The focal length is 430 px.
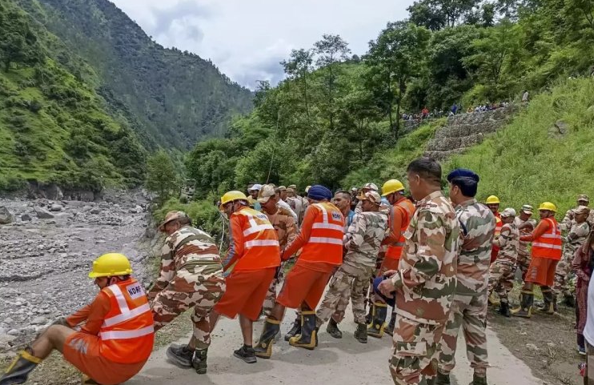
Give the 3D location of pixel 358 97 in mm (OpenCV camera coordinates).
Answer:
(3125, -4863, 21792)

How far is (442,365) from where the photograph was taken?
4.22m

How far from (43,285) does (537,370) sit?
1652cm

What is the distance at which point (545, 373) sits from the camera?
533 centimetres

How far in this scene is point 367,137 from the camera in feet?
76.1

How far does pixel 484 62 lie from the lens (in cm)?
2852

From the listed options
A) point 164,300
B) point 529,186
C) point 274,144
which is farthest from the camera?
point 274,144

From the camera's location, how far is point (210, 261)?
4.42 meters

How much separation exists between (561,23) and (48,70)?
79607mm

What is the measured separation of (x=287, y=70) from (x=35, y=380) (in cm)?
3067

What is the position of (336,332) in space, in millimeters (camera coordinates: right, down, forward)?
(564, 1994, 6084)

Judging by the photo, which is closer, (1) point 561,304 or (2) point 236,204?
(2) point 236,204

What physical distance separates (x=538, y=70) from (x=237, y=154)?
22.2m

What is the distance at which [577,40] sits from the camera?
72.5 feet

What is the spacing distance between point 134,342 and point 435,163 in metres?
2.97

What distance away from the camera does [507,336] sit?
669 centimetres

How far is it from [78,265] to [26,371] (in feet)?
59.7

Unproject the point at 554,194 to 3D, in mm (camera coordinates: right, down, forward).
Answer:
(7714, 46, 12805)

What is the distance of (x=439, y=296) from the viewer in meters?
3.33

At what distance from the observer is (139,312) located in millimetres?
3763

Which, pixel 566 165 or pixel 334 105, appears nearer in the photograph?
pixel 566 165

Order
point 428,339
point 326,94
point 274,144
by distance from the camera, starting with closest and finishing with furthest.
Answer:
point 428,339 → point 274,144 → point 326,94

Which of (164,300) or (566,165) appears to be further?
(566,165)
